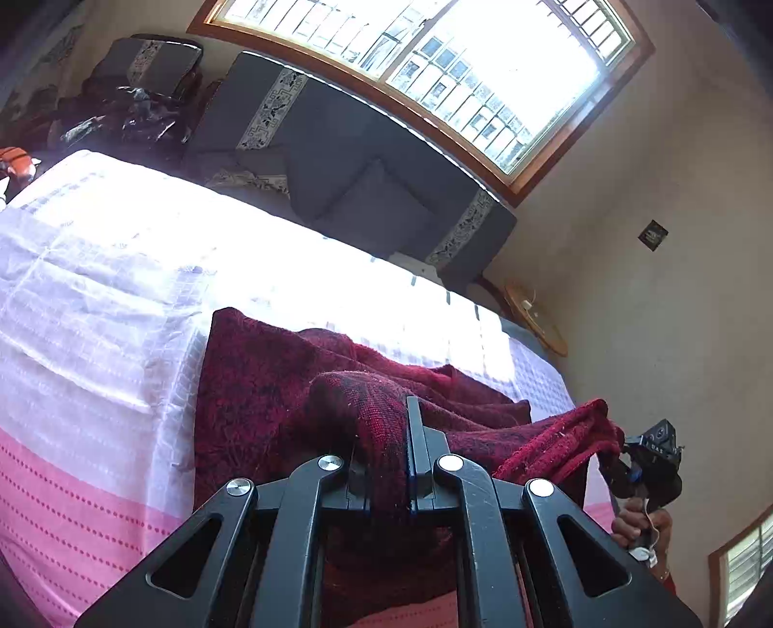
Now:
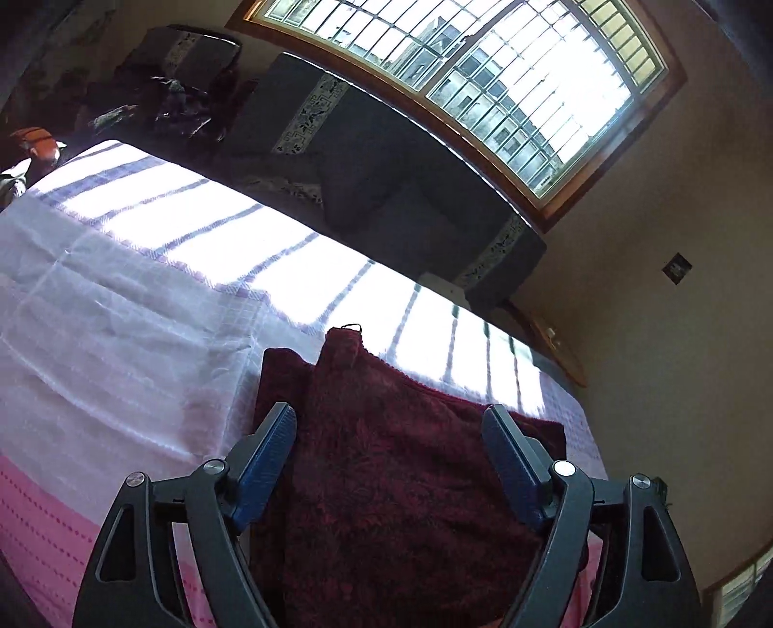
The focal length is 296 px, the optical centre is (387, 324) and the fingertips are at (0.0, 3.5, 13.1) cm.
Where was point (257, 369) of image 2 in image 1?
[207, 330]
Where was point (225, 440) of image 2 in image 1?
[175, 390]
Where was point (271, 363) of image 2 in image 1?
[217, 321]
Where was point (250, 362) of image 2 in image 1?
[201, 324]
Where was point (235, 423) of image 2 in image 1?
[185, 376]
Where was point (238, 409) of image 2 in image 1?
[189, 364]
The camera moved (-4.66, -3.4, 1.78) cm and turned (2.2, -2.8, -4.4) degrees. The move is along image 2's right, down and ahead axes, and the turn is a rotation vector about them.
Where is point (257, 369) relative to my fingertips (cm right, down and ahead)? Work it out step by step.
In image 1: (207, 330)
Lens distortion: too large to triangulate
Depth ≈ 23.2 cm
Right of the camera ≈ -11.0 cm
Down from the camera ≈ 3.8 cm
From the fingertips = (right, down, depth) - fingertips = (-11.0, 3.8, 23.2) - (0.0, 3.5, 13.1) = (-11.0, 0.3, 10.1) cm
Between the fingers? no
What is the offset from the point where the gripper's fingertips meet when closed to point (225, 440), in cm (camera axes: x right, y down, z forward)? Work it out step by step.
In image 1: (175, 390)
Lens distortion: too large to triangulate
Depth ≈ 17.1 cm
Right of the camera ≈ -11.2 cm
Down from the camera ≈ 8.0 cm
From the fingertips = (right, down, depth) - fingertips = (-11.2, 8.0, 17.1) - (0.0, 3.5, 13.1) = (-11.2, 4.5, 4.0) cm
Between the fingers? no
